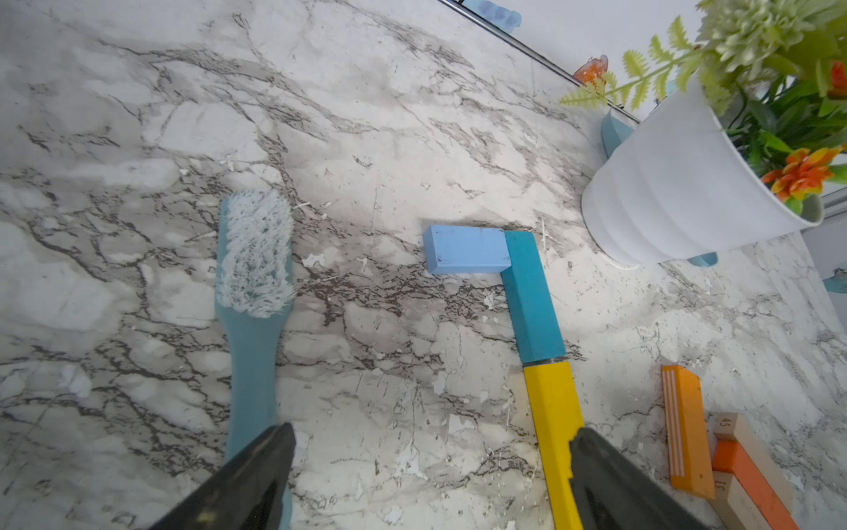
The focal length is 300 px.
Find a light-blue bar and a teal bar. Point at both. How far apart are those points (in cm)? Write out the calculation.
Light-blue bar: at (465, 247), depth ~ 20.4 cm
Teal bar: at (534, 321), depth ~ 20.6 cm
Difference in the image plane ~ 6.8 cm
Depth difference = 20.6 - 20.4 = 0.2 cm
Distance = sqrt(difference in the image plane**2 + depth difference**2) = sqrt(6.8**2 + 0.2**2) = 6.8 cm
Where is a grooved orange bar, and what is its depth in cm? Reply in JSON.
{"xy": [685, 430], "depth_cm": 22.9}
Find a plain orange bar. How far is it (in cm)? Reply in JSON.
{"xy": [752, 481], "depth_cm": 24.3}
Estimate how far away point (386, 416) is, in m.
0.164
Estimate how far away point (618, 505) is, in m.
0.072
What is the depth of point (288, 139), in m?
0.197
